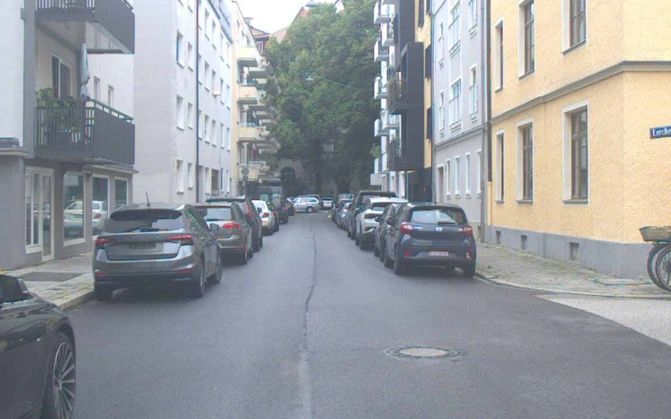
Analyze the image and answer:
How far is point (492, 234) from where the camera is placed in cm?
3065

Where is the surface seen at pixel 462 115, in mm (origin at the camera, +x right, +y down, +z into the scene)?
(4836, -3432, 35988)

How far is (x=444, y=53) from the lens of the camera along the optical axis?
40.7 metres

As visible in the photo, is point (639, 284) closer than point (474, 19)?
Yes

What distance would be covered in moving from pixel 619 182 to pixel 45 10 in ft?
42.5

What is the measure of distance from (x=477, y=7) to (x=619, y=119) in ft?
50.3

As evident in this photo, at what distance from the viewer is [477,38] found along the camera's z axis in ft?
109

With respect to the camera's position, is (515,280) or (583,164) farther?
(583,164)

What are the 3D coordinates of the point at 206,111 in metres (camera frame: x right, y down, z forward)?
(-7.18, -5.20, 52.27)

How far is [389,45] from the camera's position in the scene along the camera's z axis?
202 ft

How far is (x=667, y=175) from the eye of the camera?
18072 mm

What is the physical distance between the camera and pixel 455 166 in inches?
1489

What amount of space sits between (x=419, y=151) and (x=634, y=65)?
97.4ft

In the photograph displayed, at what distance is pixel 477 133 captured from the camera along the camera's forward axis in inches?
1305

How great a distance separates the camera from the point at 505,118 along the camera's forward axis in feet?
93.5

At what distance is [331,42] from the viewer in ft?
254

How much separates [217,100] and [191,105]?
10815 millimetres

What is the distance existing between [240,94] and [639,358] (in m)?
62.1

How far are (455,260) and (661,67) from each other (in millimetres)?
5372

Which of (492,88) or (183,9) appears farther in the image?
(183,9)

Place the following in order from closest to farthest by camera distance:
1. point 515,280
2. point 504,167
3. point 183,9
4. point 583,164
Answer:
point 515,280, point 583,164, point 504,167, point 183,9

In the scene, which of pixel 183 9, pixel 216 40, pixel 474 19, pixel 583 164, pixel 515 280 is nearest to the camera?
pixel 515 280

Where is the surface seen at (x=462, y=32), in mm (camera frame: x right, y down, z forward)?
(4814, -6406, 35892)
